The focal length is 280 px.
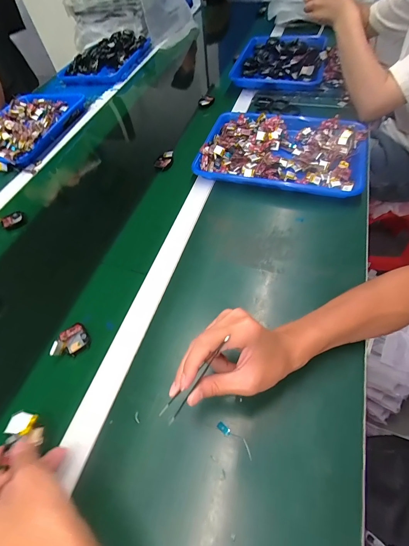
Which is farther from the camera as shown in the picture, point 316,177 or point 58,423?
point 316,177

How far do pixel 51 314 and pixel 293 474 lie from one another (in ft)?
4.815

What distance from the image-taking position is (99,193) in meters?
1.508

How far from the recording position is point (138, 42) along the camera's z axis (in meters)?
1.029

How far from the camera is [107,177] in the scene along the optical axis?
1492 millimetres

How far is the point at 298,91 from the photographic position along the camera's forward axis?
75.5cm

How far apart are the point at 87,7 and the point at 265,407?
1.424m

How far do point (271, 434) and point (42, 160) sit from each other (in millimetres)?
773

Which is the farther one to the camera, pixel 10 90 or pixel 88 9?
pixel 10 90

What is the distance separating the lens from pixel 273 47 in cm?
88.5

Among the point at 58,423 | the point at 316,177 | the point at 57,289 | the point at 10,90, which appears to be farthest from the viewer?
the point at 57,289

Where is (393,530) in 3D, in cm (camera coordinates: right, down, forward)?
(23.6, 32.2, 35.5)

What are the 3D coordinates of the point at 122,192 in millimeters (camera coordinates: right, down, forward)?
(-454, -447, 1568)

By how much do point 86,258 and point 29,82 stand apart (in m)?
0.830

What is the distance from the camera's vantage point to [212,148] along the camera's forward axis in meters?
0.602

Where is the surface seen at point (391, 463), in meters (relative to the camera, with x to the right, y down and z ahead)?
(0.271, 0.276, 0.410)

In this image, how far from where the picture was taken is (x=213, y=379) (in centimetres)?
28.7

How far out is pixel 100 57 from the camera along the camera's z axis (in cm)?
101.5

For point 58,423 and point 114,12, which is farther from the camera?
point 114,12

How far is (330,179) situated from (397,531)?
21.03 inches

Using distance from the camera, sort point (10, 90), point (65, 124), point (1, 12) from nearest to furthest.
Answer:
point (65, 124)
point (1, 12)
point (10, 90)

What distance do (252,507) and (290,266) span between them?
1.034ft

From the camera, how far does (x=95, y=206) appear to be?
1.527 metres
